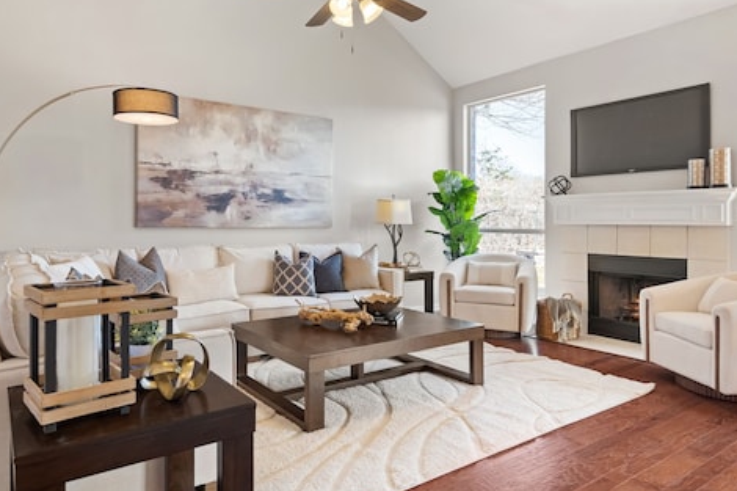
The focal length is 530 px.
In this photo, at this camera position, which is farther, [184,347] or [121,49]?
[121,49]

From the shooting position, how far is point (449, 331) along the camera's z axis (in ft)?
10.9

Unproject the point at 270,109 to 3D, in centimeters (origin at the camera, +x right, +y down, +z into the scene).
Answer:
(-99, -138, 523)

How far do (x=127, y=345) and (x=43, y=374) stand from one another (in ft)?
0.80

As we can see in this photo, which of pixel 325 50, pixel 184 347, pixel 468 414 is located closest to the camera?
pixel 184 347

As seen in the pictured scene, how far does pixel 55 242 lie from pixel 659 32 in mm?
5527

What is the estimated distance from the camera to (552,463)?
2.52 meters

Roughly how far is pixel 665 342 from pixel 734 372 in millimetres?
517

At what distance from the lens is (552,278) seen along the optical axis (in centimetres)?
568

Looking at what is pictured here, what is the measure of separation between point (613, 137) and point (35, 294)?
16.6ft

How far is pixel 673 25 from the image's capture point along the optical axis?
4.63 m

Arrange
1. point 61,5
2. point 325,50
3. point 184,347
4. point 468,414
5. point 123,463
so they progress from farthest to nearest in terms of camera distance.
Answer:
point 325,50
point 61,5
point 468,414
point 184,347
point 123,463

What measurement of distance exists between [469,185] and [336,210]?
154 cm

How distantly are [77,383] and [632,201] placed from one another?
15.6ft

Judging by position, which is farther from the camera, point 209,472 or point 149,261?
point 149,261

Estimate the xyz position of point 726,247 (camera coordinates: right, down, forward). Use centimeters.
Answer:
(292, 0, 437)

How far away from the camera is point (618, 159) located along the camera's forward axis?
5.06 meters

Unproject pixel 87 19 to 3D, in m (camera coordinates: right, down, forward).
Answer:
(-2.33, -1.87, 4.19)

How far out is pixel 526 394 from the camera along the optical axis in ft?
11.2

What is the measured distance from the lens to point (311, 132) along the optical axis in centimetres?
550

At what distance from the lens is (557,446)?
271 cm

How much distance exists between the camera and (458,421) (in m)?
2.96

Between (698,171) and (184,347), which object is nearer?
(184,347)
